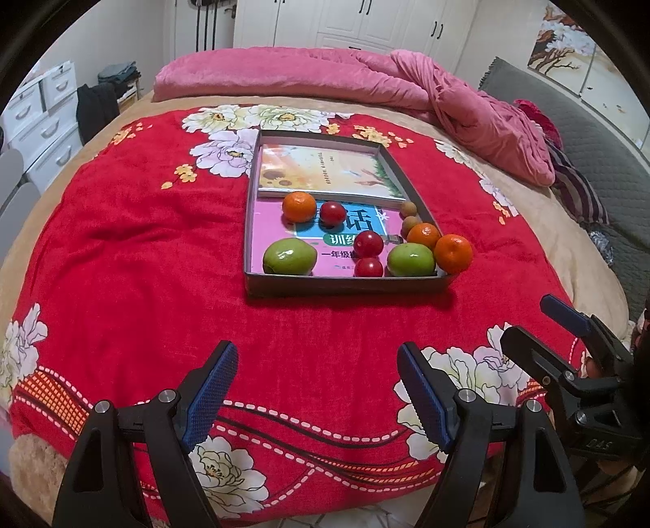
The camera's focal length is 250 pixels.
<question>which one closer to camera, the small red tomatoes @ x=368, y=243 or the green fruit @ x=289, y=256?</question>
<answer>green fruit</answer>
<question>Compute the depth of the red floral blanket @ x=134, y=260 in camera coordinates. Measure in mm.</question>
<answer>213</answer>
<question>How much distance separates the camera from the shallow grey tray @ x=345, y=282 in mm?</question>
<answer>220</answer>
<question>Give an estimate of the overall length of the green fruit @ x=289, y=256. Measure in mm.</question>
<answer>48</answer>
